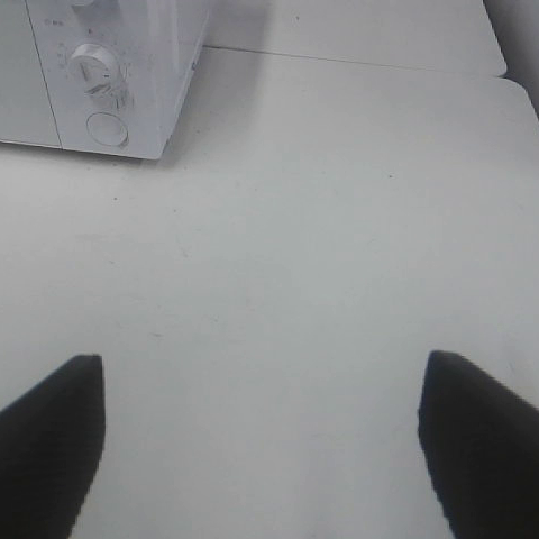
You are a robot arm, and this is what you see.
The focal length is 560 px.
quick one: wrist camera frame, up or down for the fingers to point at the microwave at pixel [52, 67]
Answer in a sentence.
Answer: It has to go up to point at the microwave at pixel [52, 67].
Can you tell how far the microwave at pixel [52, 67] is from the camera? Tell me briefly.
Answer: Depth: 46.2 centimetres.
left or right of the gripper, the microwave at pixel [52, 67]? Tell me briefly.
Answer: The microwave at pixel [52, 67]? left.
